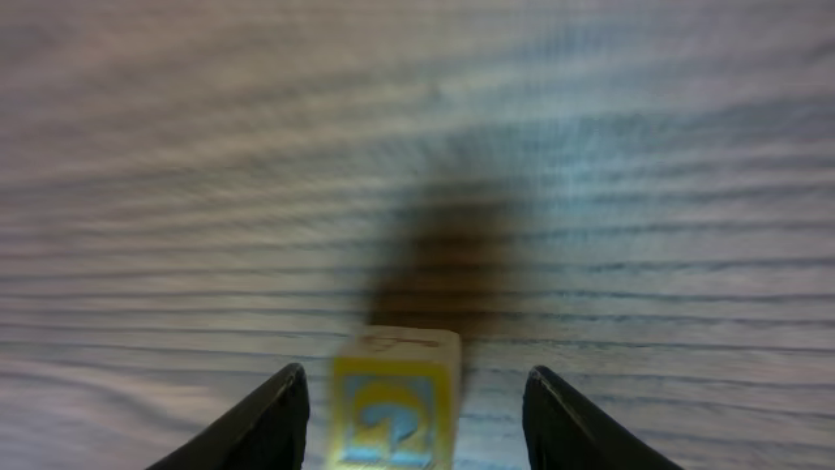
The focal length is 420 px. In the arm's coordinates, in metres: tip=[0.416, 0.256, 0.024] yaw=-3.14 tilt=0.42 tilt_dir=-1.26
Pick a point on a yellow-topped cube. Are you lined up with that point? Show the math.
Yellow-topped cube: at (398, 364)
Spot straight below the gripper: (413, 386)
Error right in the picture ≈ -0.004 m
Error up in the picture ≈ 0.005 m
Picture right, in the arm's axes = (cos(yaw), sin(yaw)) = (cos(-3.14), sin(-3.14)) = (-1.000, -0.002)
Picture up, in the arm's axes = (-sin(yaw), cos(yaw)) = (0.002, -1.000)
Move = error right × picture right + error up × picture up = -0.004 × (-1.000, -0.002) + 0.005 × (0.002, -1.000) = (0.004, -0.005) m
Goal = tip + move = (0.416, 0.256) + (0.004, -0.005) = (0.420, 0.251) m
Length of the move = √(0.004² + (-0.005)²) = 0.006 m
Lined up (within 0.02 m)? 0.006 < 0.02, so yes
